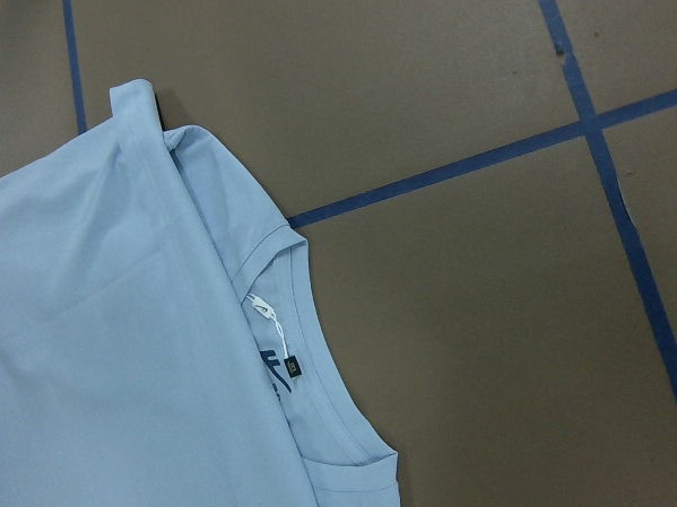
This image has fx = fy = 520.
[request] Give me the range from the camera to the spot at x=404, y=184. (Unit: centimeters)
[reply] About 36.7 centimeters.
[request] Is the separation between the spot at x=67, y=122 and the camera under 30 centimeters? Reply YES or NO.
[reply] NO.
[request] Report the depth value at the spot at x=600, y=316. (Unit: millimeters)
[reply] That's 315 millimeters.
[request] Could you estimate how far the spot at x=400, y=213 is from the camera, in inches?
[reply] 14.4 inches from the camera.
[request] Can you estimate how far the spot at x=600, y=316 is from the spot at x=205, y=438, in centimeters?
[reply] Best guess: 28.7 centimeters.
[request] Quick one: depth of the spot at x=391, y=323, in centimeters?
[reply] Roughly 35.8 centimeters from the viewpoint.
